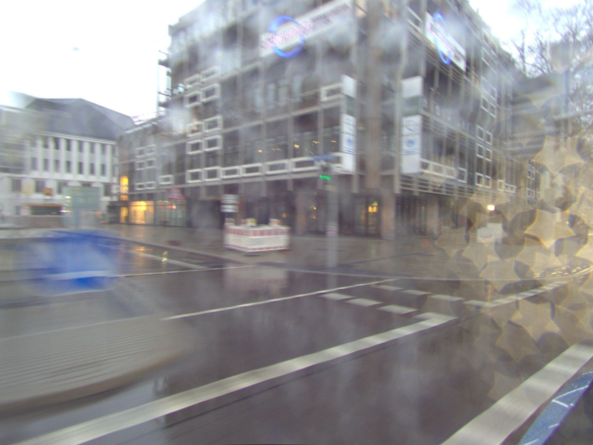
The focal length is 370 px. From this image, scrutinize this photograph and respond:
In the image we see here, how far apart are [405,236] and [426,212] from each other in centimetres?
1022

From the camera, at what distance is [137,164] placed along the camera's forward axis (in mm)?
44446

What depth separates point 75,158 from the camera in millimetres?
54968

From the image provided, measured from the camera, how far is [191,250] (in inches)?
626

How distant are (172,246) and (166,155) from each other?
23959mm

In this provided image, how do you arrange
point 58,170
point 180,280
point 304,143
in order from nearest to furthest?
point 180,280
point 304,143
point 58,170

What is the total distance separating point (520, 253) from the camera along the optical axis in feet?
57.6

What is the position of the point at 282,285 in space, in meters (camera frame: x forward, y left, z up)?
(15.86, 0.61, -2.60)

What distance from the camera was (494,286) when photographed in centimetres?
924

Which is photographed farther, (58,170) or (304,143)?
(58,170)

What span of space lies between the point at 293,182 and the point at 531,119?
47.9 ft

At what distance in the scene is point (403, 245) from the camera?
19497mm

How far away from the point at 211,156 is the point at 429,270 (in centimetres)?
2898

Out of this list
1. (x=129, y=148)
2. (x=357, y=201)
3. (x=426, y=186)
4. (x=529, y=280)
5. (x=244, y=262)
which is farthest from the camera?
(x=129, y=148)

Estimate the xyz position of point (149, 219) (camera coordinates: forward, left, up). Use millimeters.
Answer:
(44807, 18421, 366)

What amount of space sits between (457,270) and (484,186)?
2611cm

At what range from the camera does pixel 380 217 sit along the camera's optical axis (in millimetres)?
29273

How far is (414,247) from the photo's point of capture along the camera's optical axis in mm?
18990

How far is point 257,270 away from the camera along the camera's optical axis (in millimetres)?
15002

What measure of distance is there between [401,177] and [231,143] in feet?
48.6

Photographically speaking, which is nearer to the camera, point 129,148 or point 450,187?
point 450,187

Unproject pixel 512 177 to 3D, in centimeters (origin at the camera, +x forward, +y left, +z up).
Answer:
(4241, -2373, 473)

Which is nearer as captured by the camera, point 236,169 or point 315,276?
point 315,276
